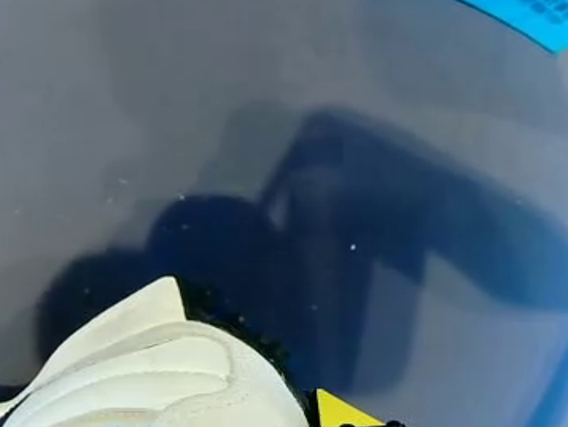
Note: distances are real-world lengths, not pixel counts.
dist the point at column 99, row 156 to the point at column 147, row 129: 30 mm
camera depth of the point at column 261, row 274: 181 mm
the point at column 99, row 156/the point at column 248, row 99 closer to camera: the point at column 99, row 156
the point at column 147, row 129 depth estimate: 173 mm
